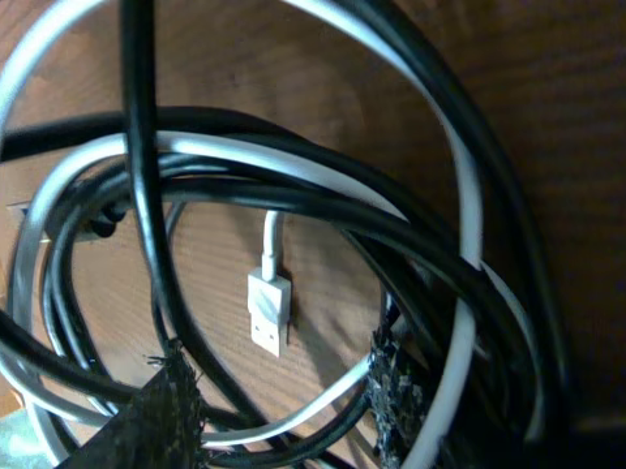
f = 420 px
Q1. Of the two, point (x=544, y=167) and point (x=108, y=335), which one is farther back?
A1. point (x=108, y=335)

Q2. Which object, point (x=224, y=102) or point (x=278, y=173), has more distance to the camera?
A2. point (x=224, y=102)

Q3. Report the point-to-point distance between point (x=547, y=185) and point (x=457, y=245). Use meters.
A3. 0.017 m

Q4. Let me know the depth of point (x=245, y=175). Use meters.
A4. 0.076 m

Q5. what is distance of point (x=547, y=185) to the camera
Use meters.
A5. 0.071 m

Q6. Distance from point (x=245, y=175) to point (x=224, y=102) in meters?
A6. 0.055 m

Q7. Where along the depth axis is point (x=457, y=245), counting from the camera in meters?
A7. 0.076 m

